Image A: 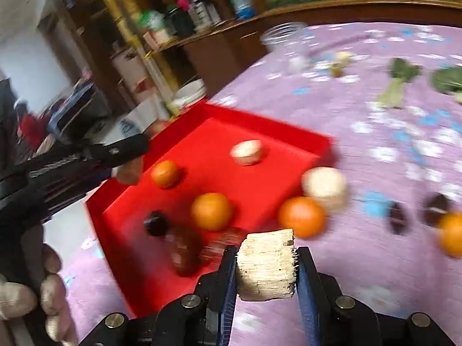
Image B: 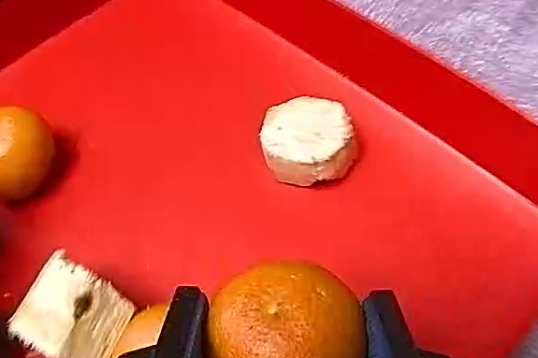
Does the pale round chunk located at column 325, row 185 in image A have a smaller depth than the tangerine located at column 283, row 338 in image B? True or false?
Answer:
false
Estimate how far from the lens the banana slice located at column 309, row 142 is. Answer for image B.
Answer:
about 17.8 centimeters
